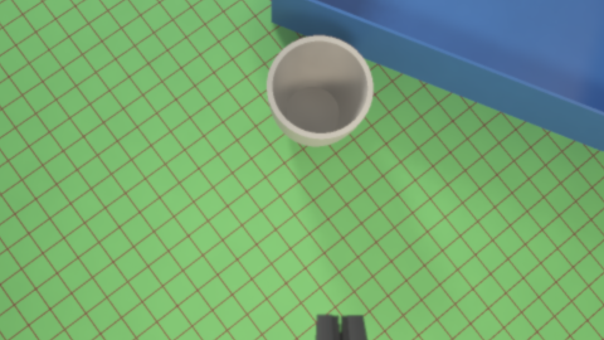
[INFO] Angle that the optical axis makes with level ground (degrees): 81°
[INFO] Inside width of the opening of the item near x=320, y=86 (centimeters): 6.1 cm
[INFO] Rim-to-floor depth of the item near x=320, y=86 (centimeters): 6.0 cm
